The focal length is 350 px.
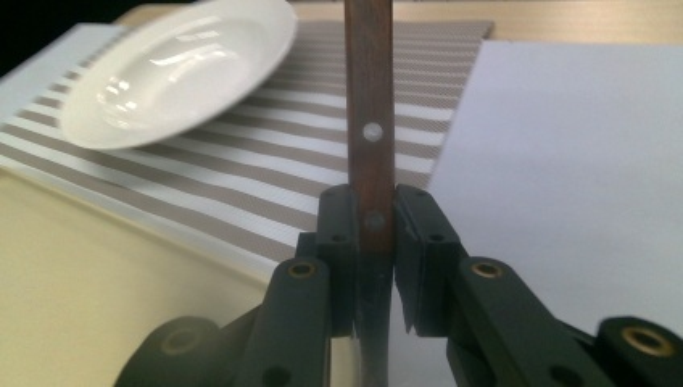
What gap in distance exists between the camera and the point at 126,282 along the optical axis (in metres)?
0.200

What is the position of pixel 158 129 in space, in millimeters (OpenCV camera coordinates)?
(-131, -46, 251)

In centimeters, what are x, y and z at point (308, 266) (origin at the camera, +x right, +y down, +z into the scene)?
(-0.6, 1.5, 6.9)

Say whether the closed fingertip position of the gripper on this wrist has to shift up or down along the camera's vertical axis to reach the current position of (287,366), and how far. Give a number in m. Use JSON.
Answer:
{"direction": "down", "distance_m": 0.017}

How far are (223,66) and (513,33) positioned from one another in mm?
255

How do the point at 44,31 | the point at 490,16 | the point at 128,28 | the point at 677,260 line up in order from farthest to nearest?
the point at 44,31 > the point at 128,28 > the point at 490,16 > the point at 677,260

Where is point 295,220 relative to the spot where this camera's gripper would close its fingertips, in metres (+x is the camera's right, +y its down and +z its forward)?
(-0.035, 0.009, 0.090)

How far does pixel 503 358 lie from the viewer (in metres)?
0.050

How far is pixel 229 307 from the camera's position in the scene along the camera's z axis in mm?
175

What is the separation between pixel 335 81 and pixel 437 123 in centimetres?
9.5

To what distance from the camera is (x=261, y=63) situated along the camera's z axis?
27.2cm

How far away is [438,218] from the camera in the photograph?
80 mm

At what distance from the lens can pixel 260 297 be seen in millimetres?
172

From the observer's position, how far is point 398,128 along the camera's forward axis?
0.749 ft

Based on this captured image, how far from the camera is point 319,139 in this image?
23.9 cm

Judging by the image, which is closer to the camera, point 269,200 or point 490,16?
point 269,200

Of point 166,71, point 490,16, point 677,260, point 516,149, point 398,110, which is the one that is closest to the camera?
point 677,260

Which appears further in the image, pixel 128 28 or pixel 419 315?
pixel 128 28

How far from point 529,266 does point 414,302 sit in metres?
0.107

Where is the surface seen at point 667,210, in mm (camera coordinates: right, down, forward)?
(148, 8, 157)

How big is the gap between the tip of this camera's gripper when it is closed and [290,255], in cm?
8.8

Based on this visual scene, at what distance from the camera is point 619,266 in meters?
0.148

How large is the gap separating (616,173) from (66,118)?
373mm

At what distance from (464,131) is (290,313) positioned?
0.615ft

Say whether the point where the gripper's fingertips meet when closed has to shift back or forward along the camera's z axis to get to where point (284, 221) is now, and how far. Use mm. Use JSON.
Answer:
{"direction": "forward", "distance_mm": 91}

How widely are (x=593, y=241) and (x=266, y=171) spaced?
183 mm

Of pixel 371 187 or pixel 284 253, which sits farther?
pixel 284 253
